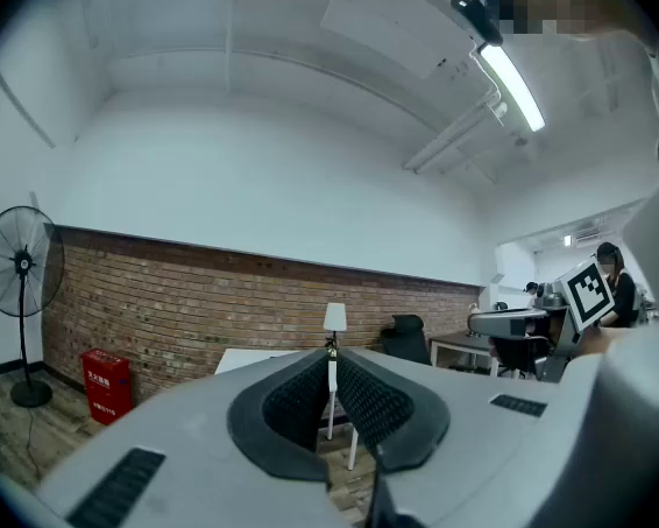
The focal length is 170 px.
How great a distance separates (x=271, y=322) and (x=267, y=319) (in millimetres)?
39

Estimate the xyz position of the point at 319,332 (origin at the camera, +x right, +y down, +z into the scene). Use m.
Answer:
(-0.079, 0.554, 1.364)

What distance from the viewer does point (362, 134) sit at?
1.765 meters

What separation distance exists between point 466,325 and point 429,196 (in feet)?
6.318

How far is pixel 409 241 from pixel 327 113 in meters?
1.691

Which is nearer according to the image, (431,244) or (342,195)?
(342,195)

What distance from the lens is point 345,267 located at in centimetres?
141.9

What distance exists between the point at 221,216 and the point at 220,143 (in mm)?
678

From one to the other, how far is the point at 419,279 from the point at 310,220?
138.6 cm

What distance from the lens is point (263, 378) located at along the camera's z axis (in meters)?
0.069

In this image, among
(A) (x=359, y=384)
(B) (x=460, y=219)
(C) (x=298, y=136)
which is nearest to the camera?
(A) (x=359, y=384)

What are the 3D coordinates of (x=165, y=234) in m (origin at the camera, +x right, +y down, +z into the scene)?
(-1.113, -0.196, 0.936)

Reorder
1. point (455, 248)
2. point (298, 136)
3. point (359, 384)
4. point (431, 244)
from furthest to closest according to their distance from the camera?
point (455, 248), point (431, 244), point (298, 136), point (359, 384)

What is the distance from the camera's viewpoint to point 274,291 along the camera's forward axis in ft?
4.245

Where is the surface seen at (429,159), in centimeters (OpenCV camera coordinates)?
(120.0, -126.3, 177.2)

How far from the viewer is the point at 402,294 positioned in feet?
5.716

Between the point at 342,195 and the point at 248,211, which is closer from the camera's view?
the point at 248,211

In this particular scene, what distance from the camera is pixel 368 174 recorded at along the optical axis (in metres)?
1.674

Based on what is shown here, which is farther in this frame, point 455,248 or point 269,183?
point 455,248

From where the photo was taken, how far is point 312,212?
1368 mm

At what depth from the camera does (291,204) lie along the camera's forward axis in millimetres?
1314

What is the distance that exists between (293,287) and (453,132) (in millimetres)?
2116

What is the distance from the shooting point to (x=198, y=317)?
1.056m
